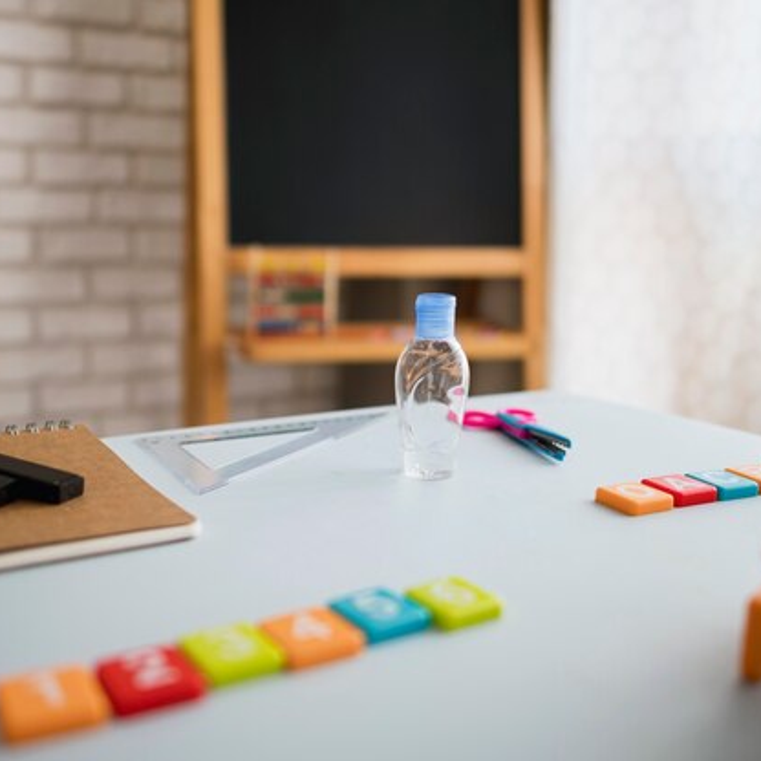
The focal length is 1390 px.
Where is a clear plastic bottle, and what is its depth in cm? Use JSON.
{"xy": [432, 390], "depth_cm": 91.4}
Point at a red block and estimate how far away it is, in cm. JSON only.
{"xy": [149, 679], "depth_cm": 55.3}
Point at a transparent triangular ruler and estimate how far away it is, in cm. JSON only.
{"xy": [238, 467], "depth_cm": 83.2}
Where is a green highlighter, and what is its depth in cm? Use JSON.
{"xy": [4, 465], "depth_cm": 74.4}
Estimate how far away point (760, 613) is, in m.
0.564
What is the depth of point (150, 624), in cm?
60.7
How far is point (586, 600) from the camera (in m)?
0.632
